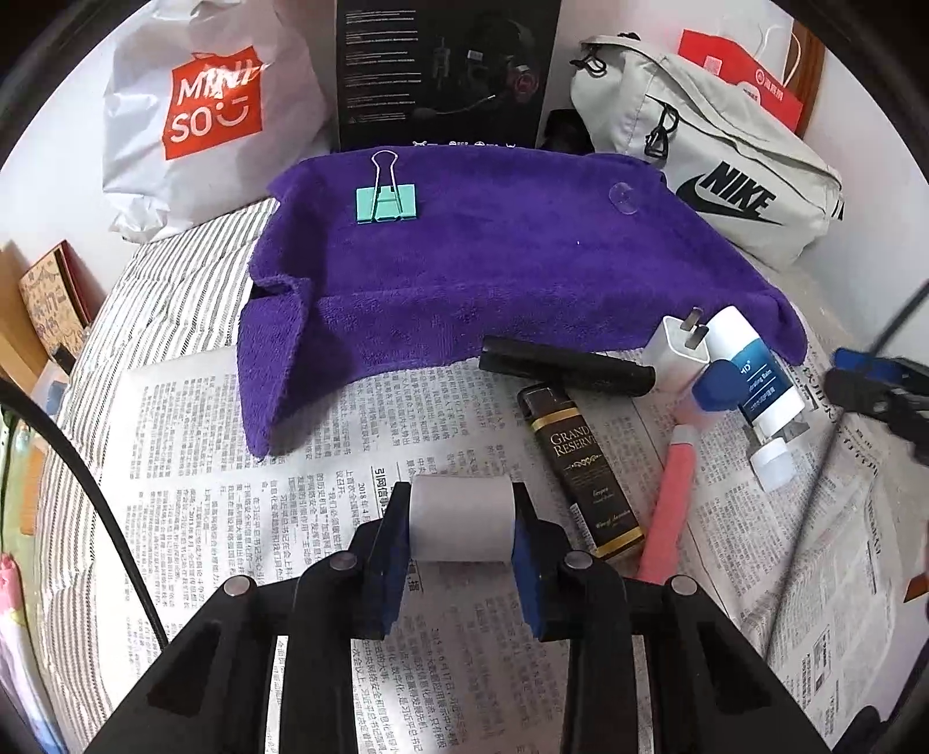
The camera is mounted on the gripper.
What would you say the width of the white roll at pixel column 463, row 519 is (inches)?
1.2 inches
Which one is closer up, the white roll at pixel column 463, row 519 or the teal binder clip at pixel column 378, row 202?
Closer: the white roll
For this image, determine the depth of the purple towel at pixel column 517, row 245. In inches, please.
The depth is 8.4 inches.
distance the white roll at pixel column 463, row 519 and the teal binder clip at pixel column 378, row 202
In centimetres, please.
About 21.5 centimetres.
